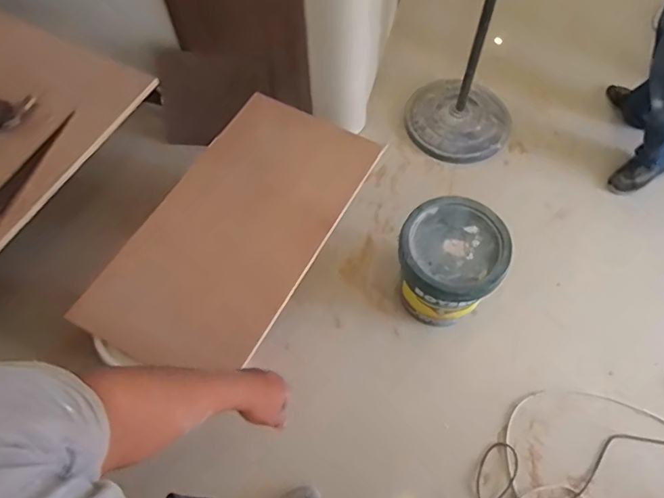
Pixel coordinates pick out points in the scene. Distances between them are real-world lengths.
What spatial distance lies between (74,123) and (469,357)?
1.260 meters

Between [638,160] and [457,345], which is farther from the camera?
[638,160]

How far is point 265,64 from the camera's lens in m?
1.855

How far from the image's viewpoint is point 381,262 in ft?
5.589

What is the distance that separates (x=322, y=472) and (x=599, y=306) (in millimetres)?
1003

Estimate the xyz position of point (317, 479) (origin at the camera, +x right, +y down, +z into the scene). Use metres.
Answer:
(-0.039, 0.649, 1.366)

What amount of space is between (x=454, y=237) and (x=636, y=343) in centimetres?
71.1

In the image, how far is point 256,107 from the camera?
1.439 m

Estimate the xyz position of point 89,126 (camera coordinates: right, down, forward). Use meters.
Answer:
(-0.622, -0.312, 1.351)

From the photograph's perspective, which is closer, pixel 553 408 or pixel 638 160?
pixel 553 408

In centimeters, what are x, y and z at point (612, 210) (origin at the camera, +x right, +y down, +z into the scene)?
(99.3, -13.6, 169.7)

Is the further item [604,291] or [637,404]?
[604,291]

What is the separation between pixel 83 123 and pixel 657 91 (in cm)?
166.1

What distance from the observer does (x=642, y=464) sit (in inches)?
51.38

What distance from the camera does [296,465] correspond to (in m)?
1.385

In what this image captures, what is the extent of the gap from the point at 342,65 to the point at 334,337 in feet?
3.042

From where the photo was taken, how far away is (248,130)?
1.398m

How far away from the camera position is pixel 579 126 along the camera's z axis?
1.941 m

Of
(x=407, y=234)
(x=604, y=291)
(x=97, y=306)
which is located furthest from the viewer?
(x=604, y=291)

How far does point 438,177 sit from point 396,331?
24.02 inches

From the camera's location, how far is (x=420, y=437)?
1.386m

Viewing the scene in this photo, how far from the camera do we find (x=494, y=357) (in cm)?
145.4

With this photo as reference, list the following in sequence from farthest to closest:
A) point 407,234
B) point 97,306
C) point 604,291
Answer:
point 604,291
point 407,234
point 97,306
